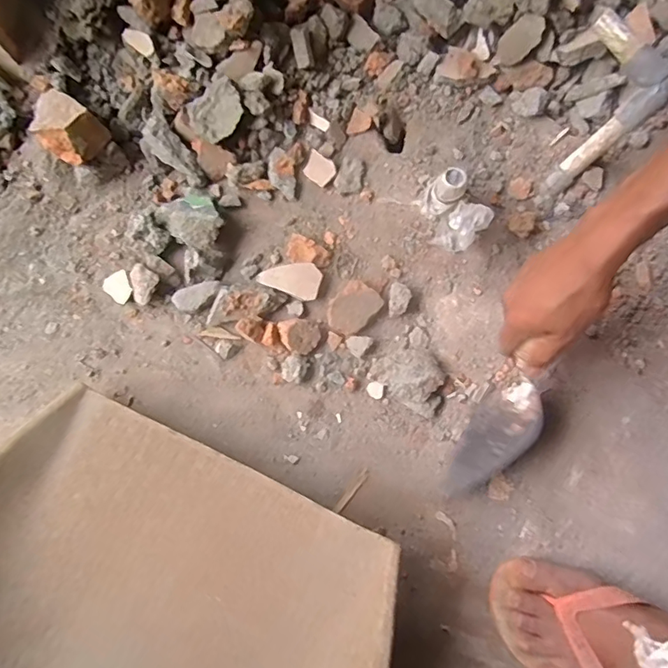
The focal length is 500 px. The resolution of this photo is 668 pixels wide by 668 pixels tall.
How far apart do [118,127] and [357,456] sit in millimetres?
473

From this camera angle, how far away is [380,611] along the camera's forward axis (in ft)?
1.27

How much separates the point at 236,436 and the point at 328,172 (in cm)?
31.6

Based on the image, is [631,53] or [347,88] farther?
[347,88]

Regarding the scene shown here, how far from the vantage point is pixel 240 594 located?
0.44 m

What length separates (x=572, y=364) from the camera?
53.3 cm

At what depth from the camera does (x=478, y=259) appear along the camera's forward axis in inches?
21.99

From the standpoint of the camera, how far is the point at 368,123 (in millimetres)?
573

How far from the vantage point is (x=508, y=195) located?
0.57 meters

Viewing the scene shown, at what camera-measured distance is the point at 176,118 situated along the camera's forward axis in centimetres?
57.5

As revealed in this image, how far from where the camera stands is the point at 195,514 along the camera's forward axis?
0.47 meters

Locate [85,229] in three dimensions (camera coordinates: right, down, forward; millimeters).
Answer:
(-291, -122, 581)

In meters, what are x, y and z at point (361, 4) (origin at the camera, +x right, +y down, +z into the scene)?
(0.033, -0.393, 0.593)

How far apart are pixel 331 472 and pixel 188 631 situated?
0.626 feet

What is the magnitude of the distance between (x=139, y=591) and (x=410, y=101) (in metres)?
0.59

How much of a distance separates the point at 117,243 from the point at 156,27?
238 millimetres

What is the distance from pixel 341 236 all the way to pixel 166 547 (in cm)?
37.2

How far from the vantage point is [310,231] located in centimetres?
58.3

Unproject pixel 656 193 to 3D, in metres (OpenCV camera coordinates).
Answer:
(0.218, -0.095, 0.337)

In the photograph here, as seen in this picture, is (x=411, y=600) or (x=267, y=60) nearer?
(x=411, y=600)

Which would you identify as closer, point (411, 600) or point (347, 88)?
point (411, 600)
